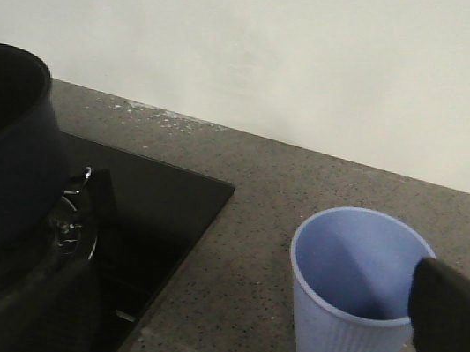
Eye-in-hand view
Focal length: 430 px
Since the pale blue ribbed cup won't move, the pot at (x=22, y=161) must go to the right in the image to meet it.
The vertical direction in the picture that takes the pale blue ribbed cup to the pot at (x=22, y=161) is up.
